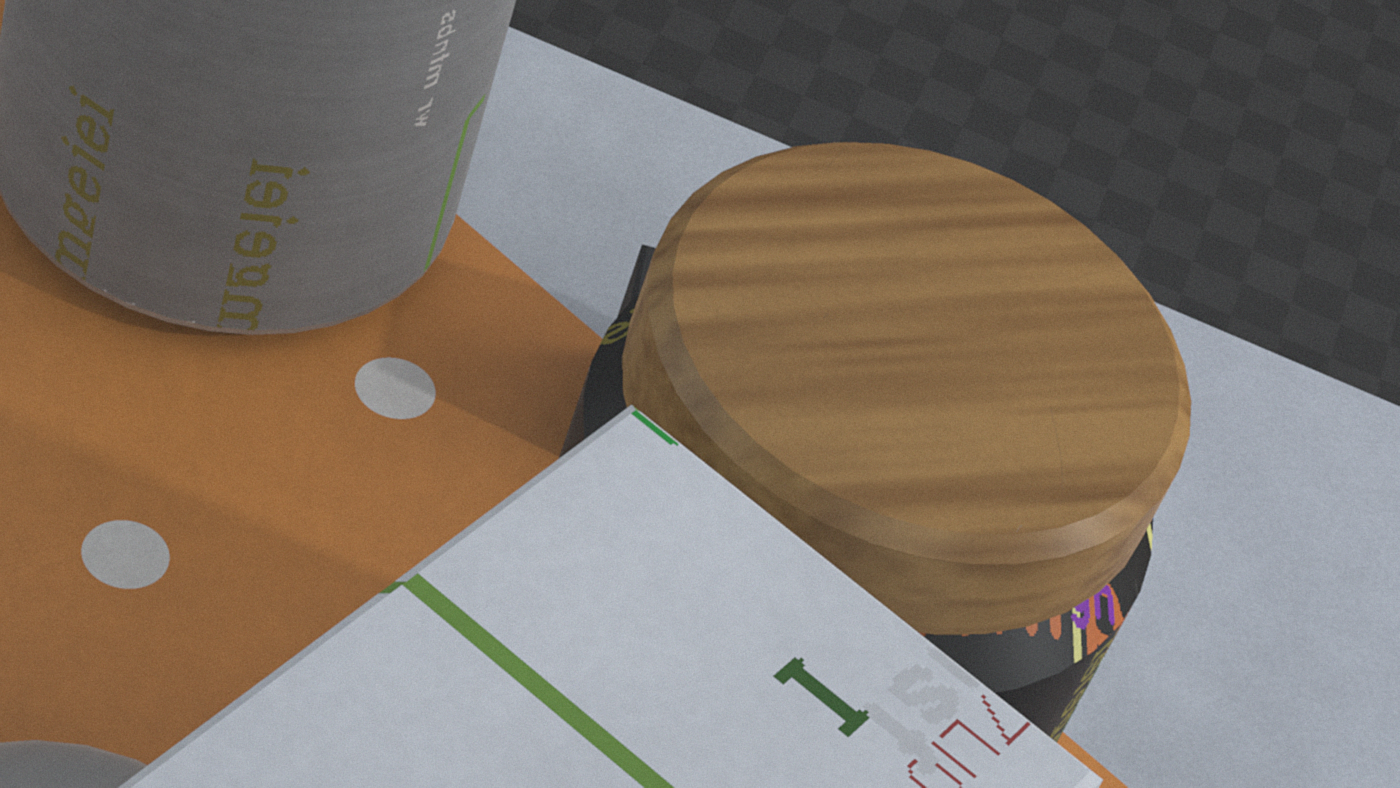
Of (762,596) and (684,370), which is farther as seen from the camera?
(684,370)

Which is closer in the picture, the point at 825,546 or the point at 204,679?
the point at 825,546

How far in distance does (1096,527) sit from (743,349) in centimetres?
3.8

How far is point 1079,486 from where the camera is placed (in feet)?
1.058

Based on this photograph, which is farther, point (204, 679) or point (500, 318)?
point (500, 318)

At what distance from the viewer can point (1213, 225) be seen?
151.9 cm

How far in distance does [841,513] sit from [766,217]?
3.8 cm

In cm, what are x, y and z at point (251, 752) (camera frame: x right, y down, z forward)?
(-2.5, 2.0, 18.9)

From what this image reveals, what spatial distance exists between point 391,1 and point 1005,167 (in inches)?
43.93

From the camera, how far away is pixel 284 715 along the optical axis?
191 mm

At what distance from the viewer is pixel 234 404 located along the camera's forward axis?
445mm

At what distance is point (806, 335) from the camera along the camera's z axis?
0.327 meters

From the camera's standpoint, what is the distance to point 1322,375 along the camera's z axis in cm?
50.4

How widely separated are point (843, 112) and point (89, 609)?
3.643 ft

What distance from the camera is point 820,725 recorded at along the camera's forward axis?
0.200m

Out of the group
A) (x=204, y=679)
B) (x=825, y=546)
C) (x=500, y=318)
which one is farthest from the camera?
(x=500, y=318)

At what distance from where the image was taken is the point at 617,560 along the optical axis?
0.205 metres

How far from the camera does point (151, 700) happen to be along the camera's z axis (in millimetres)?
410

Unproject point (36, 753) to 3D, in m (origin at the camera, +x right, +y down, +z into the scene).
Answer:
(-0.068, 0.037, 0.339)

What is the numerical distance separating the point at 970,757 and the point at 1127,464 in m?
0.128

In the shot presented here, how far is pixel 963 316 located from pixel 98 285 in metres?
0.154

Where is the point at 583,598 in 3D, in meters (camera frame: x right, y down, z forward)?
(-0.007, 0.012, 0.202)

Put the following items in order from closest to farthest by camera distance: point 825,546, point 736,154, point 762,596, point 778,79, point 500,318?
1. point 762,596
2. point 825,546
3. point 500,318
4. point 736,154
5. point 778,79
